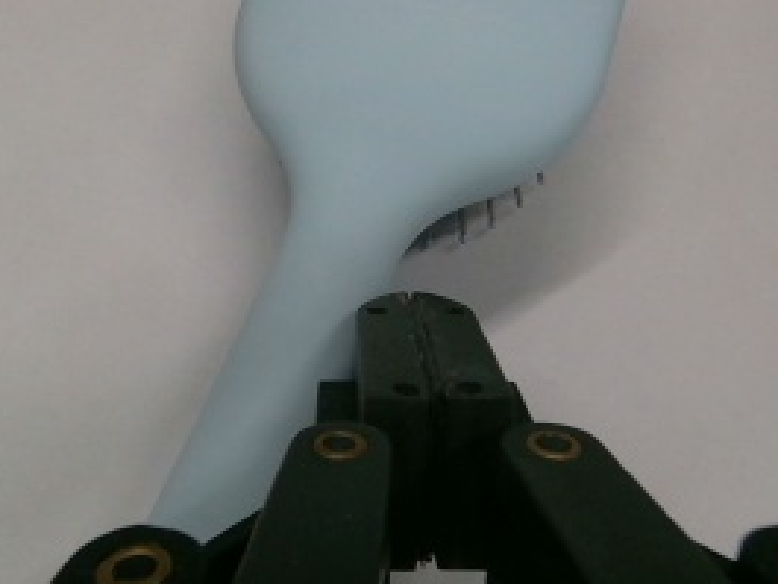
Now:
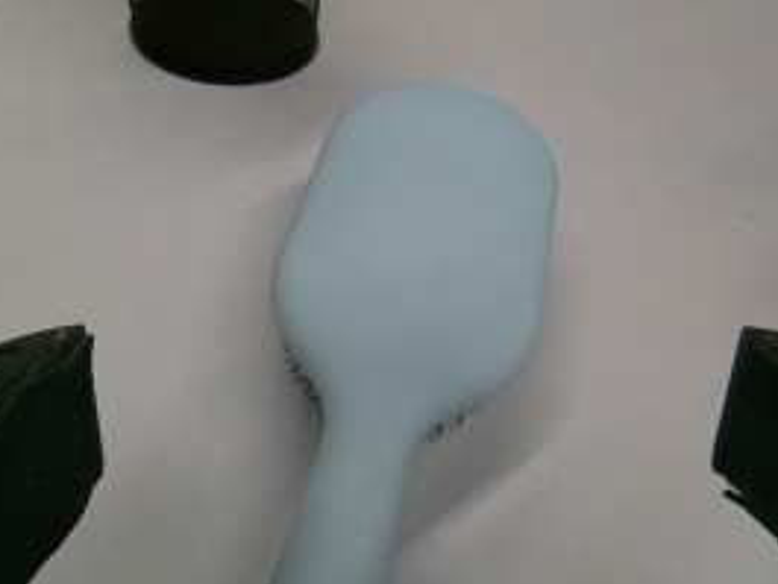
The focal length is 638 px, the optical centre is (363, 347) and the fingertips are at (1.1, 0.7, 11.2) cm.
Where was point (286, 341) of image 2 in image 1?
[253, 112]
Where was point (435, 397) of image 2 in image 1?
[442, 176]
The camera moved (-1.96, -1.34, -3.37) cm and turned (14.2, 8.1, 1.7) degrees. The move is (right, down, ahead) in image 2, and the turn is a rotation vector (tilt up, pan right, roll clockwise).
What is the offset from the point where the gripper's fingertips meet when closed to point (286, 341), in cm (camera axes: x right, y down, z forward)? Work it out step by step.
Same point in image 1: (253, 112)
Lens distortion: small
Without the rotation = (253, 112) rotated by (-14.2, -8.1, -1.7) degrees = (161, 279)
Shift in x = 161 - 286 = -125 px
Pixels from centre = 161 - 363 = -202 px
Depth = (focal length * move right - pixels from centre * move ahead) / shift = (638 * (-1.96) - (-202) * (-3.37)) / (-125) = (-1250.48 - 680.74) / (-125) = -1931.22 / (-125) = 15.4 cm
Right of the camera = (x - centre x) * depth / focal length = (286 - 363) * 15.4 / 638 = -1.9 cm
Down from the camera = (y - centre y) * depth / focal length = (341 - 347) * 15.4 / 638 = -0.1 cm
From the fingertips = (right, down, depth) - fingertips = (-1.9, -0.1, 15.4) - (1.1, 0.7, 11.2) = (-3.0, -0.8, 4.2) cm
Would closing now pinch that exact spot? no
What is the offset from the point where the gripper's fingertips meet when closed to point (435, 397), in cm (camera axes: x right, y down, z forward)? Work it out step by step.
Same point in image 1: (442, 176)
Lens distortion: small
Without the rotation = (442, 176) rotated by (-14.2, -8.1, -1.7) degrees = (347, 338)
Shift in x = 347 - 435 = -88 px
Pixels from centre = 347 - 363 = -16 px
Depth = (focal length * move right - pixels from centre * move ahead) / shift = (638 * (-1.96) - (-16) * (-3.37)) / (-88) = (-1250.48 - 53.92) / (-88) = -1304.4 / (-88) = 14.8 cm
Right of the camera = (x - centre x) * depth / focal length = (435 - 363) * 14.8 / 638 = 1.7 cm
Down from the camera = (y - centre y) * depth / focal length = (397 - 347) * 14.8 / 638 = 1.2 cm
From the fingertips = (right, down, depth) - fingertips = (1.7, 1.2, 14.8) - (1.1, 0.7, 11.2) = (0.6, 0.5, 3.6) cm
Would closing now pinch that exact spot? no
